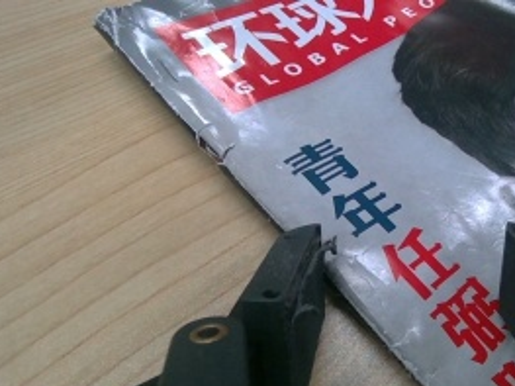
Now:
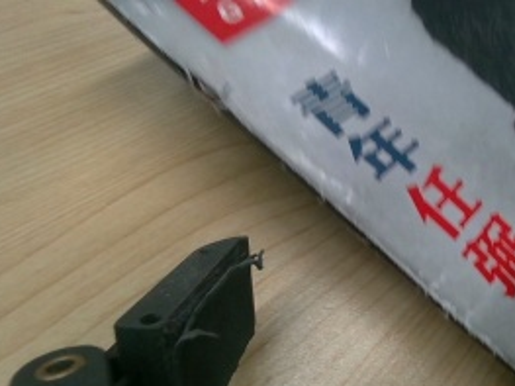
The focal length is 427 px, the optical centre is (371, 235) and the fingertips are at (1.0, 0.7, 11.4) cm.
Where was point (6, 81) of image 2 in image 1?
[12, 43]
